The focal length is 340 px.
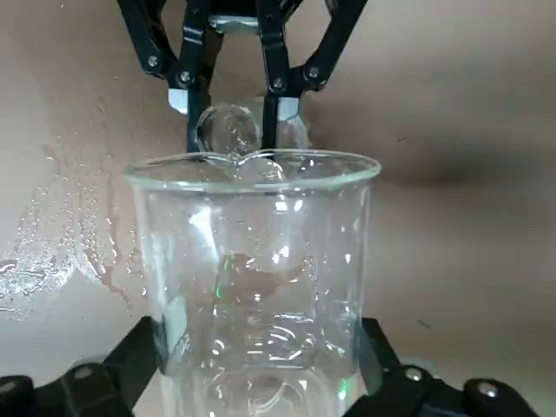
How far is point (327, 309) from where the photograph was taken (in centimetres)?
30.3

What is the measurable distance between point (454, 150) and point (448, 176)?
0.086 ft

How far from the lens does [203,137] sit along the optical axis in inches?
8.14

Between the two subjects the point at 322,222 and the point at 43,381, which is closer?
the point at 322,222

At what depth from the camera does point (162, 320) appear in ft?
0.574

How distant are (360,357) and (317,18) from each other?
296 mm

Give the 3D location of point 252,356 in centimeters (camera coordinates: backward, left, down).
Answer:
(-21.8, 1.8, 9.3)

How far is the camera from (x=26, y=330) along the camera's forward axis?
0.373 m

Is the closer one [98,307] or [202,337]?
[202,337]

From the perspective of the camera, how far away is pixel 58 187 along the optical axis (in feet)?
1.117

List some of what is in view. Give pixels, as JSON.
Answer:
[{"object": "beaker", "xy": [257, 279]}]

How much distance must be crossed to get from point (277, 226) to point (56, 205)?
243 millimetres

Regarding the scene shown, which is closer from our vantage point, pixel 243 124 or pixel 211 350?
pixel 211 350

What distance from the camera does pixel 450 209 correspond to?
1.140 feet

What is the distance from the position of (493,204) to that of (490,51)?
5.86 inches

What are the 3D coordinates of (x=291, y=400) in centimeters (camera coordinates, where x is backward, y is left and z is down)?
(-23.0, -0.8, 12.9)

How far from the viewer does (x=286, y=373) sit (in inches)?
9.15

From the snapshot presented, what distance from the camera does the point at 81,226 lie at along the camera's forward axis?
1.146 feet
